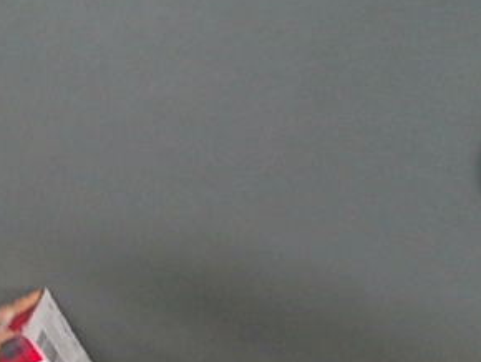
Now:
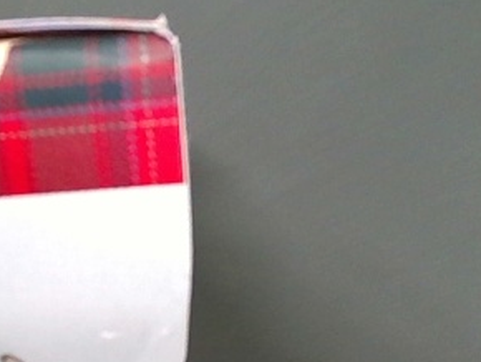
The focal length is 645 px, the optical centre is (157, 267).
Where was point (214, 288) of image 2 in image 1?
[214, 293]
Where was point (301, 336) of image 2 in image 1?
[267, 310]
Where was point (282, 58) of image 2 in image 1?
[225, 167]
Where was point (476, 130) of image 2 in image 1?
[338, 182]
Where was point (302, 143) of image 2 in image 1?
[245, 208]
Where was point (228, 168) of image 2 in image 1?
[208, 229]
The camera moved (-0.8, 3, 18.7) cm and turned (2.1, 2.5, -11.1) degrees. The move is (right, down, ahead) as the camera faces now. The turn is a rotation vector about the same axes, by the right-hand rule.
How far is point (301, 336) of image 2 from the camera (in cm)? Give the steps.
Match in image 1: (267, 310)
Lens distortion: small
Without the rotation = (267, 310) rotated by (-2.1, -2.5, 11.1) degrees = (226, 351)
Shift in x = 226 - 301 = -75 px
Pixels from centre = 226 - 157 = 69 px
Depth = (focal length × move right - pixels from centre × move ahead) / shift = (645 × (-0.8) - 69 × 18.7) / (-75) = (-516 - 1290.3) / (-75) = -1806.3 / (-75) = 24.1 cm
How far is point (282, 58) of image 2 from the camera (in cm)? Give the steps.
Match in image 1: (225, 167)
Lens distortion: small
Without the rotation = (225, 167) rotated by (-2.1, -2.5, 11.1) degrees = (212, 203)
Shift in y = 203 - 58 = 145 px
Pixels from centre = 203 - 267 = -64 px
Depth = (focal length × move down - pixels from centre × move ahead) / shift = (645 × 3 - (-64) × 18.7) / 145 = (1935 - (-1196.8)) / 145 = 3131.8 / 145 = 21.6 cm
